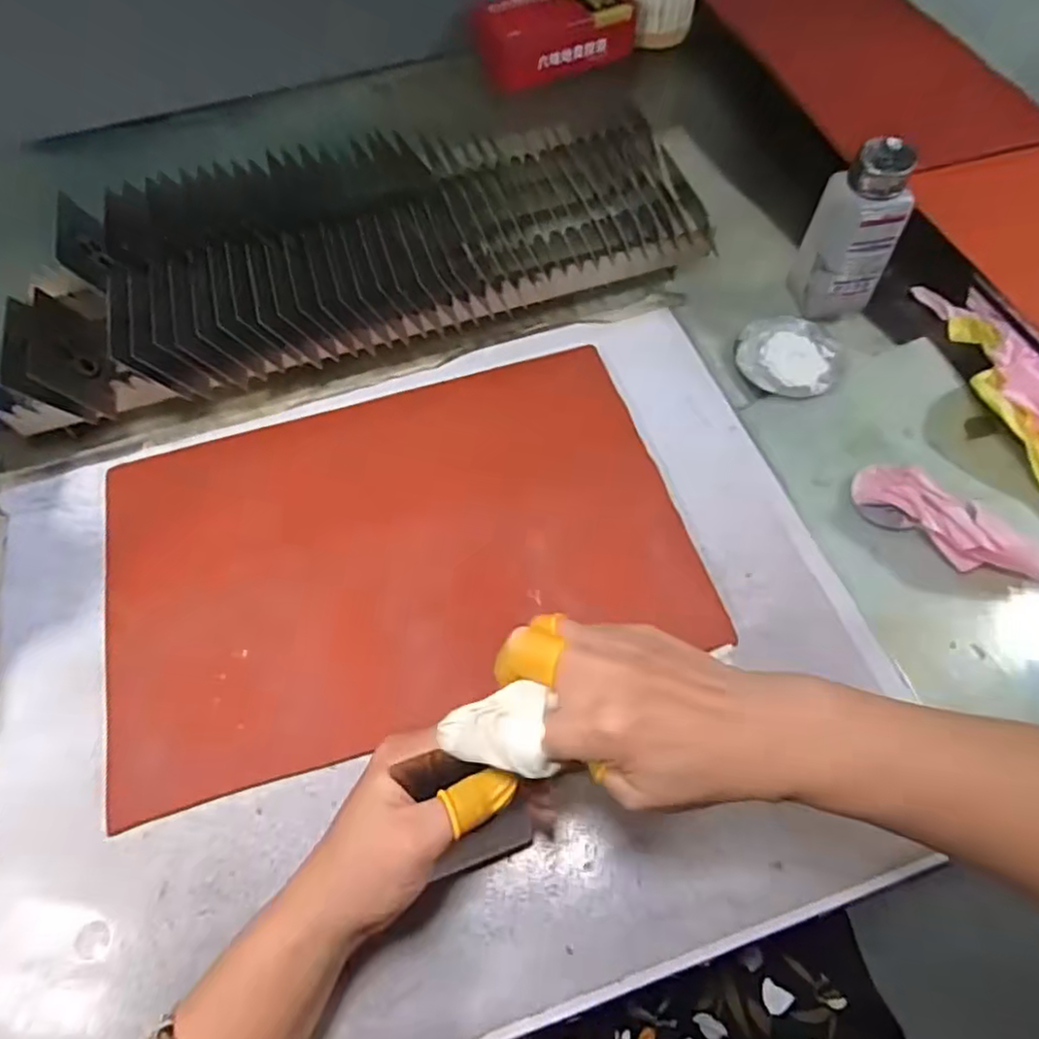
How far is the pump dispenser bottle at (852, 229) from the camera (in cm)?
50.4
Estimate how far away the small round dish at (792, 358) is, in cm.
52.9
